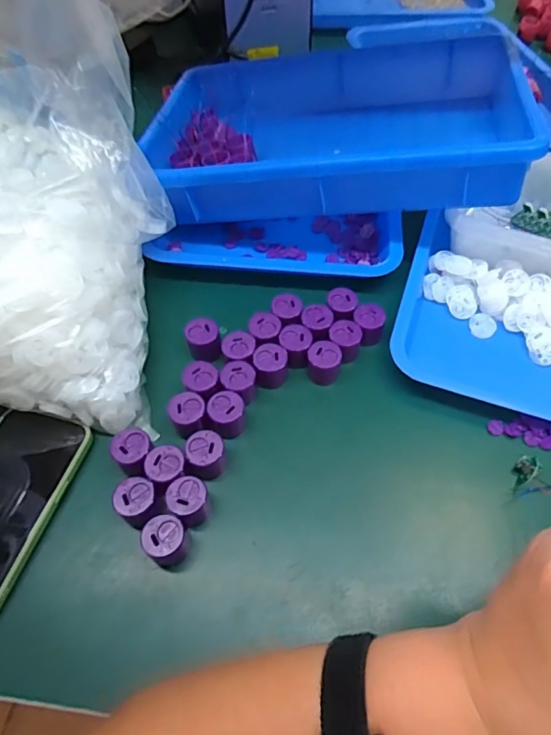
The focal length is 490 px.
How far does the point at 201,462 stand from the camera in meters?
0.37

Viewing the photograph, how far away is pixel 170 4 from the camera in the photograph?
0.71 m

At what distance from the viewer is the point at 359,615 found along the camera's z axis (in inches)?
13.26

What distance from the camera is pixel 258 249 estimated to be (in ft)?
1.70

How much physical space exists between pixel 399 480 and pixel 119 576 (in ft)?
0.73

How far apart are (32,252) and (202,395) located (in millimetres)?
155

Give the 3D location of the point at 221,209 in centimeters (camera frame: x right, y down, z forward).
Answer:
(-5.0, -15.2, 48.1)

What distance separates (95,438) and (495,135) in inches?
19.19

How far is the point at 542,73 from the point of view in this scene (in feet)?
2.20

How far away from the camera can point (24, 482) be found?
0.45m

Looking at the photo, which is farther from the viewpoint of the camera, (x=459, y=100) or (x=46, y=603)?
(x=459, y=100)

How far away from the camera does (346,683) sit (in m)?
0.22

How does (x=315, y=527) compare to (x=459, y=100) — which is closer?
(x=315, y=527)

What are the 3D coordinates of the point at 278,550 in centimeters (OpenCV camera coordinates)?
(0.4, 13.5, 36.5)

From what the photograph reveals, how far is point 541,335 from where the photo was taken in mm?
444

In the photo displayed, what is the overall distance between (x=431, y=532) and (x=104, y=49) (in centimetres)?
49.7

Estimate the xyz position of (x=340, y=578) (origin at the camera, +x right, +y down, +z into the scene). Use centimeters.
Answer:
(4.8, 15.1, 35.1)

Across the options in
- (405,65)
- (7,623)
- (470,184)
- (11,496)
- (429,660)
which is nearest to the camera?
(429,660)

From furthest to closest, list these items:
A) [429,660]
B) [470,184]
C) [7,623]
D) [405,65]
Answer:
[405,65] > [470,184] > [7,623] > [429,660]

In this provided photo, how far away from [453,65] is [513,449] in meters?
0.43

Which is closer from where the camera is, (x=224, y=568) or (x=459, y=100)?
(x=224, y=568)

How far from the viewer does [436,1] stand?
87.3 centimetres

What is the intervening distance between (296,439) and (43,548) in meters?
0.20
